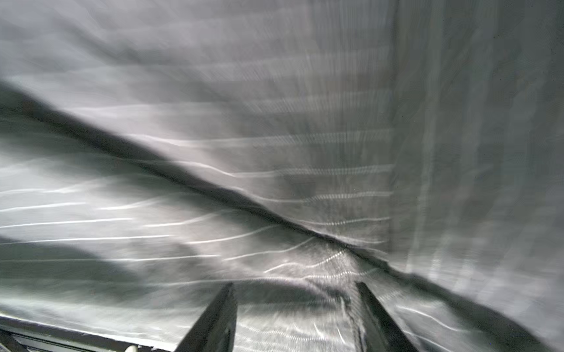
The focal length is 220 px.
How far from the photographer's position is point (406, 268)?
10.7cm

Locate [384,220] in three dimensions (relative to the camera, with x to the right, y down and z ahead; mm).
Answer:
(45, 18, 96)

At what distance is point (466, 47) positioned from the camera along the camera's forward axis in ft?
0.19

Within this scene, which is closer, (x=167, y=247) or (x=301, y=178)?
(x=301, y=178)

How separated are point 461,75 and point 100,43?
11.1cm

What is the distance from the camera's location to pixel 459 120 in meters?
0.07

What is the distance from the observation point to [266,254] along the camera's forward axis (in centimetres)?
12.1

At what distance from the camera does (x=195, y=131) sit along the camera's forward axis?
0.08 m

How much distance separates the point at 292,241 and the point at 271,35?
0.288ft

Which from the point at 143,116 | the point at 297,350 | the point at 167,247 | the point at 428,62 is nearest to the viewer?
the point at 428,62

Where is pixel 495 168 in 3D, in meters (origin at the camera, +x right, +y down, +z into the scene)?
(0.073, -0.003, 0.072)

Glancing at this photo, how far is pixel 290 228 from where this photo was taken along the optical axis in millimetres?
114

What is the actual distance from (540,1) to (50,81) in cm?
14.9

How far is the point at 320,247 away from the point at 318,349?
0.08 meters

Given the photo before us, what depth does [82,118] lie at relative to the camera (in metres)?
0.09

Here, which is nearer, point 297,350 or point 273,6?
point 273,6

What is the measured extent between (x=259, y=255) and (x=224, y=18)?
0.10 meters

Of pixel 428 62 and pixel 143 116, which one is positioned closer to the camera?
pixel 428 62

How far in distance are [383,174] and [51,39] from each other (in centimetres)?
12.2

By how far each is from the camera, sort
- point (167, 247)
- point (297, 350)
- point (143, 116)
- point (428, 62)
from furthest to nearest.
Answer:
point (297, 350)
point (167, 247)
point (143, 116)
point (428, 62)

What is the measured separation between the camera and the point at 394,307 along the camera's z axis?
11.8cm

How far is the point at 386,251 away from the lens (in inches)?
4.12

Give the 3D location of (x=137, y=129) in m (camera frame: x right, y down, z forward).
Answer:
(-0.054, -0.017, 0.084)
